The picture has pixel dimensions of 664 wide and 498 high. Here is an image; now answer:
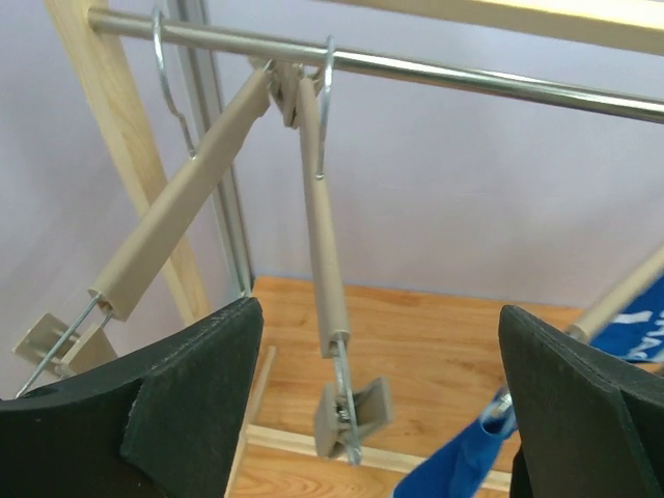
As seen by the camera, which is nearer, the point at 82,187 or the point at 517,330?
the point at 517,330

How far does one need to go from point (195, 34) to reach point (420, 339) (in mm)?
614

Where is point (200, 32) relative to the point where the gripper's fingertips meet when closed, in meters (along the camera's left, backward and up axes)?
(0.071, -0.054, 0.115)

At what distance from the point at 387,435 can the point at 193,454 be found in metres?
0.568

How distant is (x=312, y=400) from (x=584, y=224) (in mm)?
477

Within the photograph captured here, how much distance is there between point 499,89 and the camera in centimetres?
18.4

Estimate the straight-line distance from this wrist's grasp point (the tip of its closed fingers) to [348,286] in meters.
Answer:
0.652

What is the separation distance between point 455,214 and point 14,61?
0.519m

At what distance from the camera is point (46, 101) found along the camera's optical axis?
1.013 feet

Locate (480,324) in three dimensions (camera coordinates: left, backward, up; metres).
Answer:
(-0.257, -0.749, -0.130)

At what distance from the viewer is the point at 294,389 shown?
672mm

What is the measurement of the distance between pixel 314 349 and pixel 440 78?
58.1cm

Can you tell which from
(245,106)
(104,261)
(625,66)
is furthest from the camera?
(625,66)

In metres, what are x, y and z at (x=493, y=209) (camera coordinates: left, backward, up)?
(-0.233, -0.626, 0.058)

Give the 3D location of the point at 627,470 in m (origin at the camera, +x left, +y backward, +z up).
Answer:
(-0.046, -0.065, -0.035)

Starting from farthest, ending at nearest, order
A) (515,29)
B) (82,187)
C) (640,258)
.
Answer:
(640,258) > (82,187) > (515,29)

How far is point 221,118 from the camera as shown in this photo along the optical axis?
28.5 centimetres

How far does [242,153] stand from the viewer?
619mm

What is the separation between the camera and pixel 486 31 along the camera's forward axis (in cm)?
46.1

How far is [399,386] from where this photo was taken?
2.214 ft

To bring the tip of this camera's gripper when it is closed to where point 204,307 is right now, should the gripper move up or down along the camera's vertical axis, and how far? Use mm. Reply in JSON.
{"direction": "down", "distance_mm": 29}

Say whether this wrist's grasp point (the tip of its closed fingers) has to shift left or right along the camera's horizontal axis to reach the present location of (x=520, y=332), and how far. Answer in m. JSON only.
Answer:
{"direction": "right", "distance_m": 0.038}

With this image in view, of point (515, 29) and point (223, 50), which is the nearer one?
point (515, 29)

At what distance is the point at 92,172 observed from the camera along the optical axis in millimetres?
365

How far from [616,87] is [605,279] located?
355 mm

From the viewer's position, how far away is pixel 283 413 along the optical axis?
64.8 cm

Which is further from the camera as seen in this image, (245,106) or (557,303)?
(557,303)
